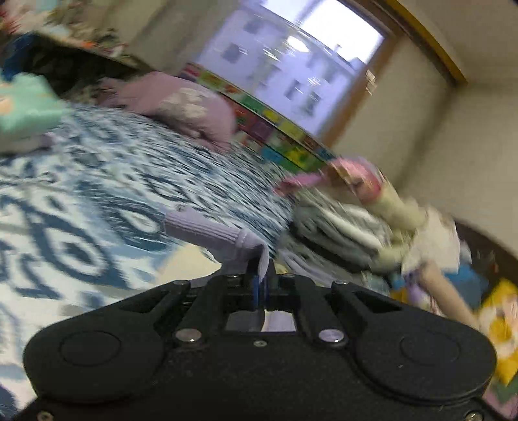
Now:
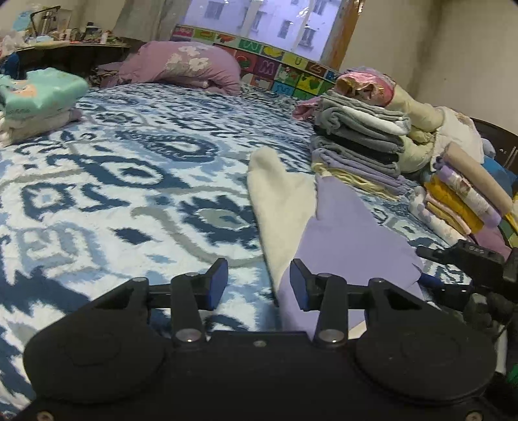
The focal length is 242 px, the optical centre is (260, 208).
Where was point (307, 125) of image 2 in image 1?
[286, 203]
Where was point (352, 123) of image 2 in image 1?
[328, 230]
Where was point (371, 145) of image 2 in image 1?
[344, 255]
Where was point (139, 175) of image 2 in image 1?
[80, 258]
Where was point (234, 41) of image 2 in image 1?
[238, 95]
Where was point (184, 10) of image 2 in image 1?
[201, 49]
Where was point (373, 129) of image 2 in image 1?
[349, 238]
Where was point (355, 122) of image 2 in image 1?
[332, 229]
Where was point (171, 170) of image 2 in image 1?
[116, 257]
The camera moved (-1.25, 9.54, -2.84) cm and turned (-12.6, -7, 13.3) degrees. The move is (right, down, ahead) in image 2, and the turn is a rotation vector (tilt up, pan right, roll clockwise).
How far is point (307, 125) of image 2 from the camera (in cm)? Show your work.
Same point in image 1: (286, 203)
Lens distortion: too large to triangulate
Depth: about 117.5 cm
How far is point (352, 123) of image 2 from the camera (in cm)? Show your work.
Same point in image 1: (328, 230)
Lens distortion: too large to triangulate
Depth: about 51.5 cm
